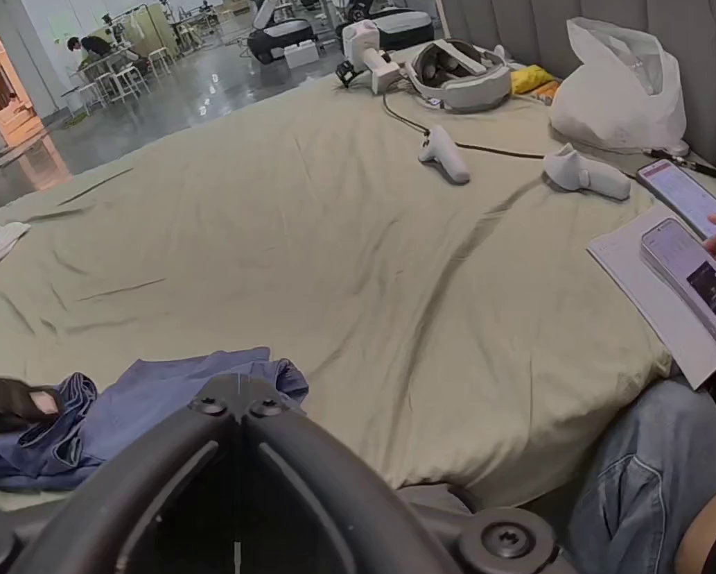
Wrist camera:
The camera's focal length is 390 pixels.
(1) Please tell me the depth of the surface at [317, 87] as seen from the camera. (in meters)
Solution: 1.072m
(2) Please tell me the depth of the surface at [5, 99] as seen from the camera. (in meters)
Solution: 4.576m
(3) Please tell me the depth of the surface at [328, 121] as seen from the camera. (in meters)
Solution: 0.843m
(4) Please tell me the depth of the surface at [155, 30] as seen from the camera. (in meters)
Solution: 5.052m
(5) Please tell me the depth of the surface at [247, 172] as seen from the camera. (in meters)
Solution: 0.747m
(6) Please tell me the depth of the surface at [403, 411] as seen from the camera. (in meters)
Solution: 0.350m
